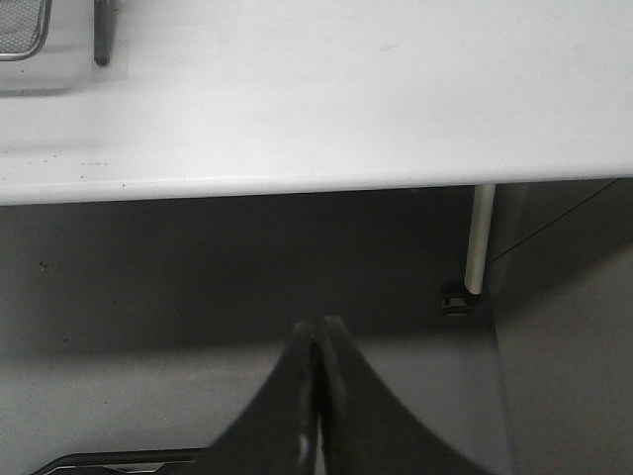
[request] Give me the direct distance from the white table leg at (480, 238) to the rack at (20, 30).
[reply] 76 centimetres.
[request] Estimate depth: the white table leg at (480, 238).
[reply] 90 centimetres.
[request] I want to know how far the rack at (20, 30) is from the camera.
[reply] 37 centimetres.
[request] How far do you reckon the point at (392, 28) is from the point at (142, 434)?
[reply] 94 centimetres.
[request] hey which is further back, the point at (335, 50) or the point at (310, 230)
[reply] The point at (310, 230).
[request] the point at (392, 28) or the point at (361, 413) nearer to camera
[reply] The point at (361, 413).
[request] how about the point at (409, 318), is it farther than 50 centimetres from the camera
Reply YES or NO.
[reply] YES.
